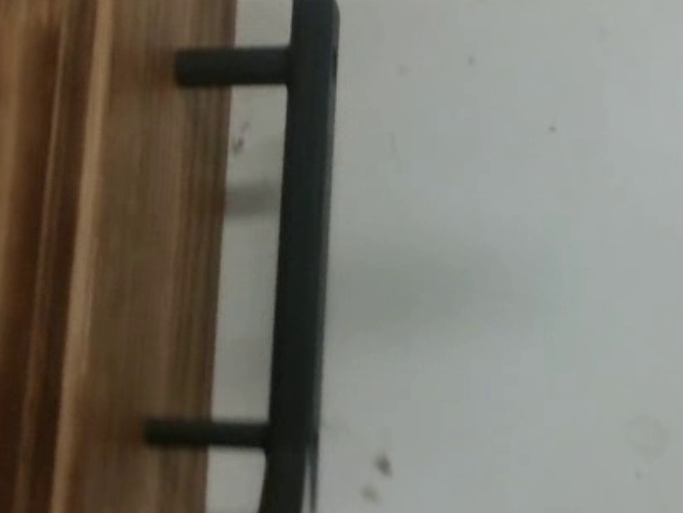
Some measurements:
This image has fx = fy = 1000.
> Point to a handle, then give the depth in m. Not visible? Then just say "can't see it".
[300, 229], 0.325m
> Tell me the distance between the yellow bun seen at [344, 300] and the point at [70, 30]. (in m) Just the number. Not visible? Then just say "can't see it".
can't see it
